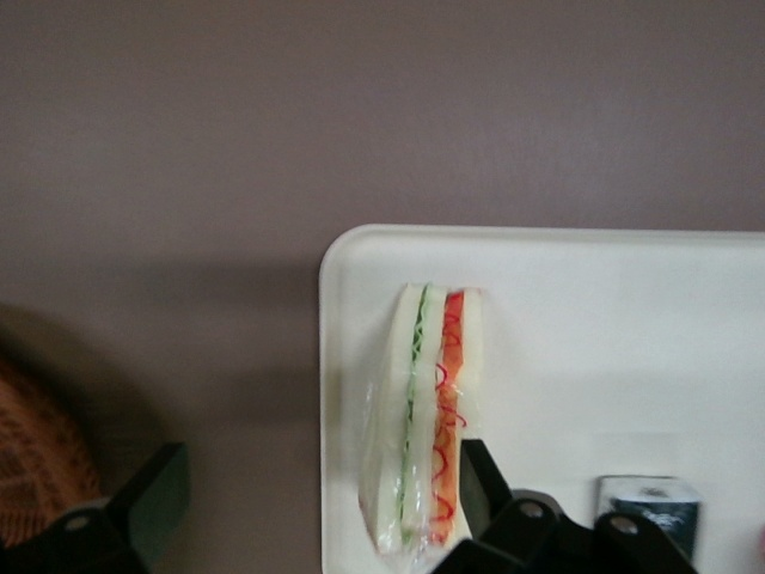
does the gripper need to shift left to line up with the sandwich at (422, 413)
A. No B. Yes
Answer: A
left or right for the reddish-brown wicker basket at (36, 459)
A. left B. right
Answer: A
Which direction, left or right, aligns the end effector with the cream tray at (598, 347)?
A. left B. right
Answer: B
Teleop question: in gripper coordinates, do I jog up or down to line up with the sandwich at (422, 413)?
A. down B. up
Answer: A
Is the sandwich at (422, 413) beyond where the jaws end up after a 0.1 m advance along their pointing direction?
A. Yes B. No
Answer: B
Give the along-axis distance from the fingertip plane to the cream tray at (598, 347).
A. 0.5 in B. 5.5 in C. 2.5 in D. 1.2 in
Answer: B
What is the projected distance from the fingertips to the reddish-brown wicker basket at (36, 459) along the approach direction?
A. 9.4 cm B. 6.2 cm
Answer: A
